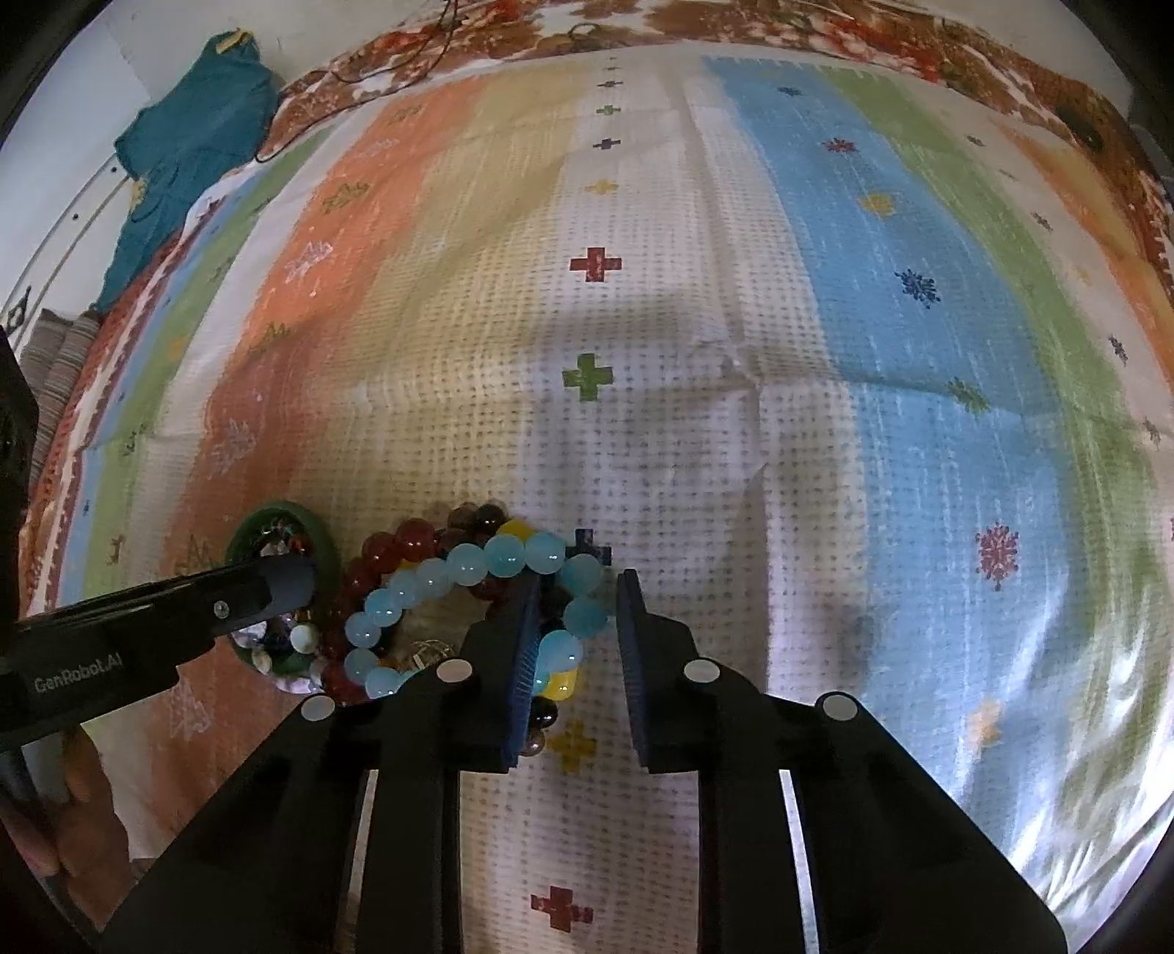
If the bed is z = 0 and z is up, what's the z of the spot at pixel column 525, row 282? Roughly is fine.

The spot at pixel column 525, row 282 is 0 mm above the bed.

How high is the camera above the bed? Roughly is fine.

The lens's height over the bed is 125 mm.

